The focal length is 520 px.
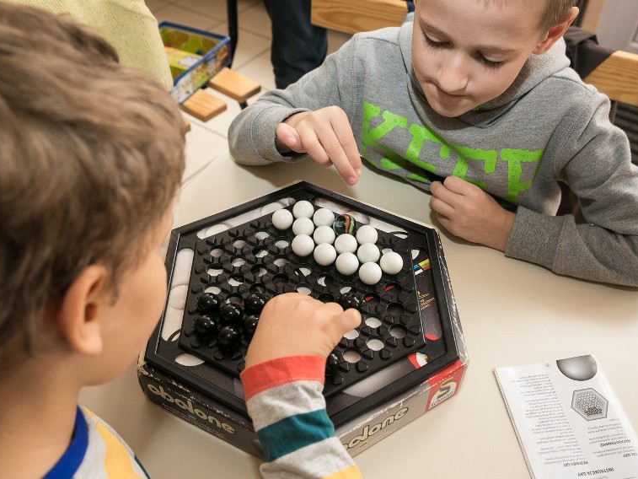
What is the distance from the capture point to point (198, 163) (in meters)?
1.73

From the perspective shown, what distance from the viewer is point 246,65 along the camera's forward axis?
225cm

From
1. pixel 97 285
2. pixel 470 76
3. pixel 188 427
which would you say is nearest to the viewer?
pixel 97 285

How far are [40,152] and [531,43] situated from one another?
0.60 metres

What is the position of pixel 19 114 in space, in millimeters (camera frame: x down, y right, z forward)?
(-66, -157, 279)

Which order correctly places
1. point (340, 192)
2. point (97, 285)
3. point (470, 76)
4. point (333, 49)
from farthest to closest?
point (333, 49)
point (340, 192)
point (470, 76)
point (97, 285)

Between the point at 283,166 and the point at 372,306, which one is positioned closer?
the point at 372,306

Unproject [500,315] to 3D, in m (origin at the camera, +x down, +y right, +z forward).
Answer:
(0.10, 0.24, 0.67)

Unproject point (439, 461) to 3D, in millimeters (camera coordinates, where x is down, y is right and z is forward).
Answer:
(233, 126, 542)

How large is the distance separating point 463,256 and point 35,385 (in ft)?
1.84

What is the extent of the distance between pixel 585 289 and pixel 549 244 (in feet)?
0.26

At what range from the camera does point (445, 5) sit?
0.63 m

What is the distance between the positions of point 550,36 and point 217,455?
67cm

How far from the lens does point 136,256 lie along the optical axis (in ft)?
1.23

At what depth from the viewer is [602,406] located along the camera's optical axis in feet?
1.91

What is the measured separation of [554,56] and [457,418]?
0.56 m

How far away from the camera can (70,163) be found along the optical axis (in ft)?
0.95

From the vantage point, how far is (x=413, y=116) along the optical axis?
853 millimetres

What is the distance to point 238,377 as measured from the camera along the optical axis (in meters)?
0.55

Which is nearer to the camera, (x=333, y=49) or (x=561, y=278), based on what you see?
(x=561, y=278)

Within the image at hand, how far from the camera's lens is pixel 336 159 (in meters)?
0.76

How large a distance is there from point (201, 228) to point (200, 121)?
1.25 metres

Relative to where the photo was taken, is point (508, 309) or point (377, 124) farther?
point (377, 124)
